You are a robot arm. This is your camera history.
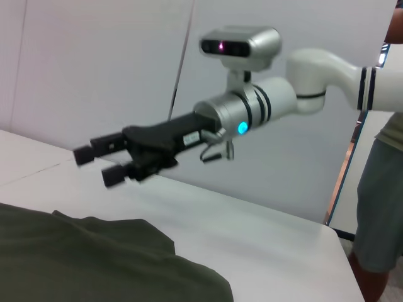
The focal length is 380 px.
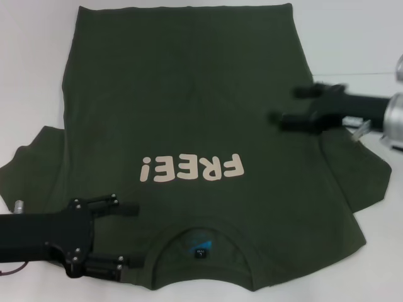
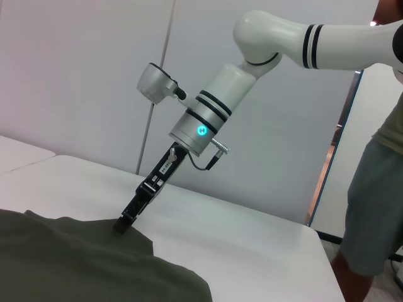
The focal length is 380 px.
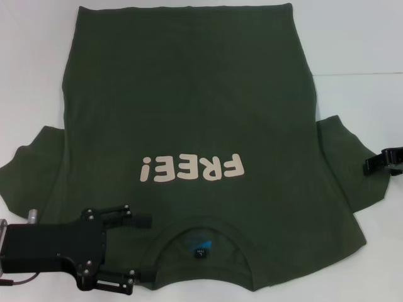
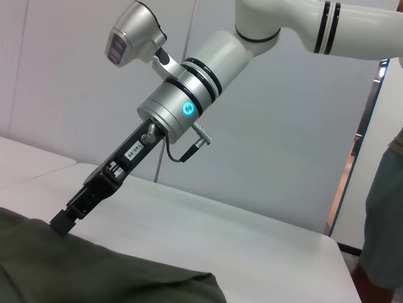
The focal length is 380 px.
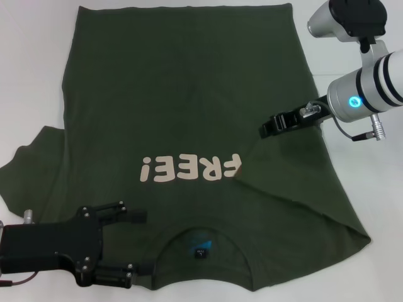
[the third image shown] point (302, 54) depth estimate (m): 0.460
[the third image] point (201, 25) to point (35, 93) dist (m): 0.394
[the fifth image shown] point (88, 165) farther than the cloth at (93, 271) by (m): 0.423
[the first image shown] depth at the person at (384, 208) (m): 0.939
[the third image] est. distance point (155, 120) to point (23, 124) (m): 0.306
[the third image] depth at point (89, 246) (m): 0.481
